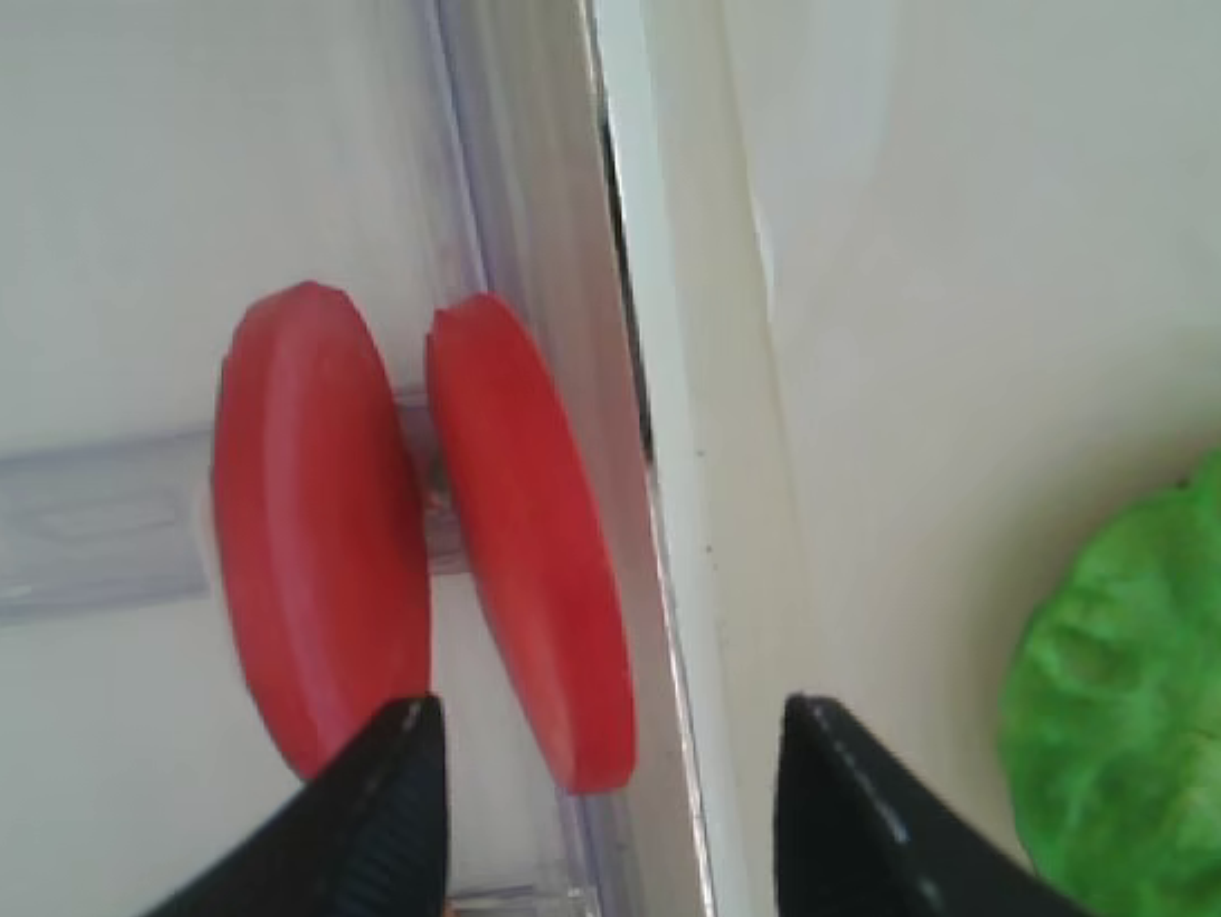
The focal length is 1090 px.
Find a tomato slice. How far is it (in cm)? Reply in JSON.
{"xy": [526, 508], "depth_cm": 13.8}
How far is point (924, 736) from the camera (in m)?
0.233
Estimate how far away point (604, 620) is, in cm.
13.8
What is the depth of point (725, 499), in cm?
21.9
